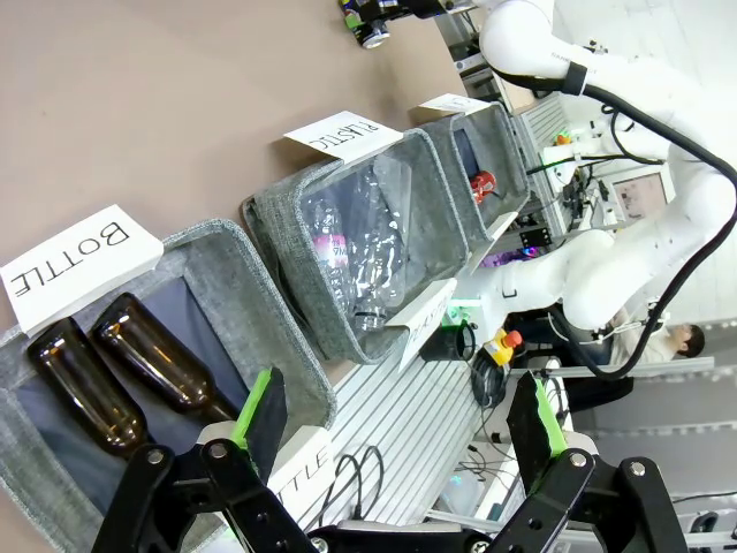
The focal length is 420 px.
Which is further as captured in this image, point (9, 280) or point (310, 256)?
point (310, 256)

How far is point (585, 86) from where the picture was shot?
1.502 ft

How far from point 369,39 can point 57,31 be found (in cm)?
49.6

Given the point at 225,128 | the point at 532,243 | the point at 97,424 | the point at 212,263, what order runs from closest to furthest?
the point at 97,424 < the point at 212,263 < the point at 225,128 < the point at 532,243

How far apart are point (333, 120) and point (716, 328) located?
3565mm

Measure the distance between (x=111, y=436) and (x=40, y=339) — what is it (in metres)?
0.099

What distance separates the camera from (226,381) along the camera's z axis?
1.364 ft

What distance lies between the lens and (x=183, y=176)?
16.18 inches

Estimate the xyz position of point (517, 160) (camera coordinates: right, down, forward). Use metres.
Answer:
(0.325, -0.266, 0.848)

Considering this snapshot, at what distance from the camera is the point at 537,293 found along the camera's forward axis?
0.849m

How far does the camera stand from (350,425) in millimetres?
720

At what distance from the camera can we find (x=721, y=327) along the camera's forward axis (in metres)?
2.513

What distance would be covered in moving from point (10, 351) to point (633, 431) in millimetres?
3323

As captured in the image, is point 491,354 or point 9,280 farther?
point 491,354

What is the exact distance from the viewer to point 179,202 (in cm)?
40.5

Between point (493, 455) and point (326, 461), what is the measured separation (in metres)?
0.789

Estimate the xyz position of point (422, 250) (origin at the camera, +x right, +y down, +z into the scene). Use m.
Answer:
(0.085, -0.051, 0.662)

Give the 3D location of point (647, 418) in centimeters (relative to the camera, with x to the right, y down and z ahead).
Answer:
(198.0, 96.5, 239.3)

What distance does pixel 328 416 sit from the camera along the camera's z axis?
386 millimetres

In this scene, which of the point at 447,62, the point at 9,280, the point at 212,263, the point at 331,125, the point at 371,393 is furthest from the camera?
the point at 447,62

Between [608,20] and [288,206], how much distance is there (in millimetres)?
3103

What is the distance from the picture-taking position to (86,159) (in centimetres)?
33.1

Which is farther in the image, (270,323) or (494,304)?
(494,304)
